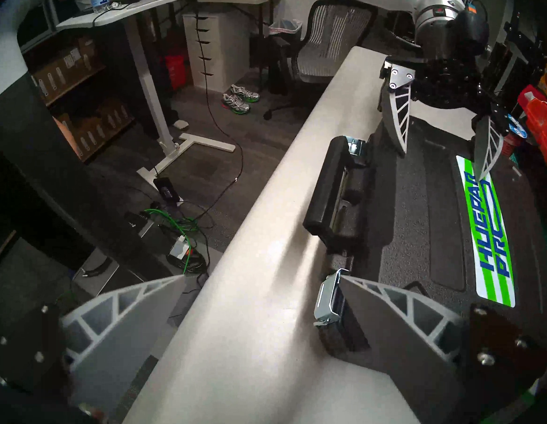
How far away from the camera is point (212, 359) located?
0.198 metres

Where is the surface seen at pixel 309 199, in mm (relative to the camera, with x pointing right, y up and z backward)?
(50, 17, -315)

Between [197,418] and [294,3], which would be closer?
[197,418]

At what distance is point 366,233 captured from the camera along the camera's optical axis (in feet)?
0.573

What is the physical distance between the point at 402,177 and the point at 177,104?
228.1 cm

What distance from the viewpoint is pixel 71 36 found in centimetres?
105.0

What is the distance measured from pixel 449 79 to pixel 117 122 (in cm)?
208.7

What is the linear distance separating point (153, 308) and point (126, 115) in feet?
6.991

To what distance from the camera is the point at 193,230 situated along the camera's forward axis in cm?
120.9

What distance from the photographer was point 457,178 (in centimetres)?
19.8

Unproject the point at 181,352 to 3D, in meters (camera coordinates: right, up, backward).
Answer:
(-0.088, -0.134, -0.199)

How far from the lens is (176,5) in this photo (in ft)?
6.369

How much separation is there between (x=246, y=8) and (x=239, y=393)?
99.69 inches

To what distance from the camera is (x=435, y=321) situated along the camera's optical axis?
0.215ft

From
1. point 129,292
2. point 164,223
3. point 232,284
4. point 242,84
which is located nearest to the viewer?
point 129,292

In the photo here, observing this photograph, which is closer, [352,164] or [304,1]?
[352,164]

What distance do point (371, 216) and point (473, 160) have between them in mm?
153

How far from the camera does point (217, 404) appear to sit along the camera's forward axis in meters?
0.176

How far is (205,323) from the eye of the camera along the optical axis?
0.710 feet

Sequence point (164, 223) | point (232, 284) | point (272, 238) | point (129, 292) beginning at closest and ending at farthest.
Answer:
point (129, 292)
point (232, 284)
point (272, 238)
point (164, 223)

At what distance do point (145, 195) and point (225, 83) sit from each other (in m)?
1.393

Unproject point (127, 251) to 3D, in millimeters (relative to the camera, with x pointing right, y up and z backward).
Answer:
(-387, -103, -562)
